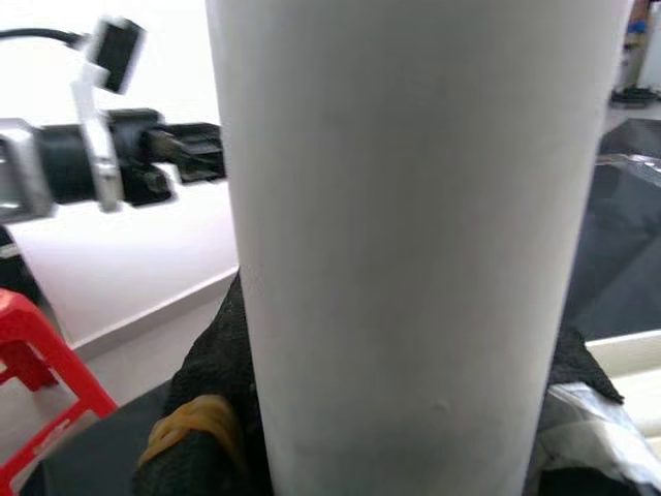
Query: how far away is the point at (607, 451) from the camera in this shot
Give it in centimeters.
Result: Its depth is about 5.9 cm.
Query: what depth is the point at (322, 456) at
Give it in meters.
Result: 0.057 m, roughly.
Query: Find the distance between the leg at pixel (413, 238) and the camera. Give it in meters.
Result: Depth: 0.049 m.
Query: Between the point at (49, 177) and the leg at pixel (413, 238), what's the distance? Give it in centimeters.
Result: Best guess: 23.2 cm.
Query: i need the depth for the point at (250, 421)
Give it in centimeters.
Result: Roughly 6.2 cm from the viewpoint.
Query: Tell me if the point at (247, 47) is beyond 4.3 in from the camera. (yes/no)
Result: no
